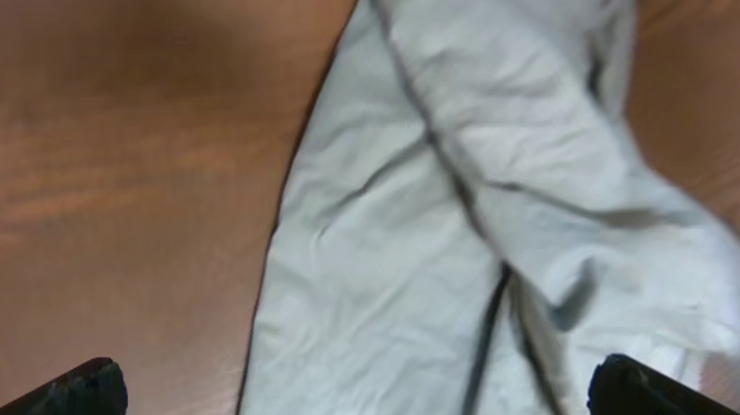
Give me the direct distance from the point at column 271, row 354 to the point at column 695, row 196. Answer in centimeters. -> 40.4
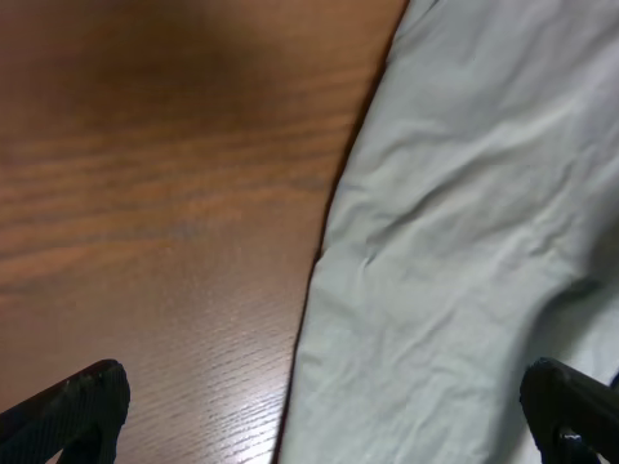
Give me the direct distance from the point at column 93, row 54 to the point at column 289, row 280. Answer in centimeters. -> 17.3
